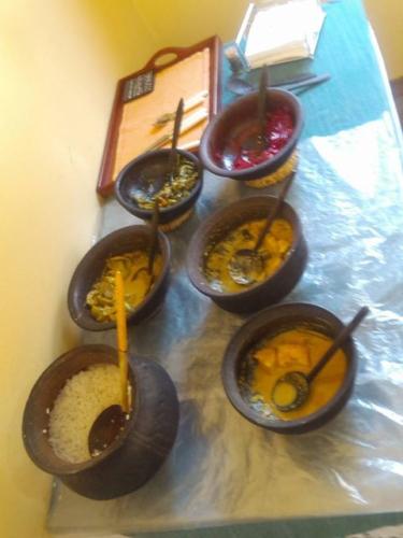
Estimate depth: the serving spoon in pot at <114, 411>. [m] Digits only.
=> 1.298
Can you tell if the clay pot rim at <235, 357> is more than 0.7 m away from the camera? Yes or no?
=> Yes
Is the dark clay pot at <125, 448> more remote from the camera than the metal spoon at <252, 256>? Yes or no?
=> No
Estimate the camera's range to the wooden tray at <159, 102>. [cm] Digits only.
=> 185.4
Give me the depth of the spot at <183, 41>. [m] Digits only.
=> 2.164
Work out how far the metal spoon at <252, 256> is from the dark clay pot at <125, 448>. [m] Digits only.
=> 0.385
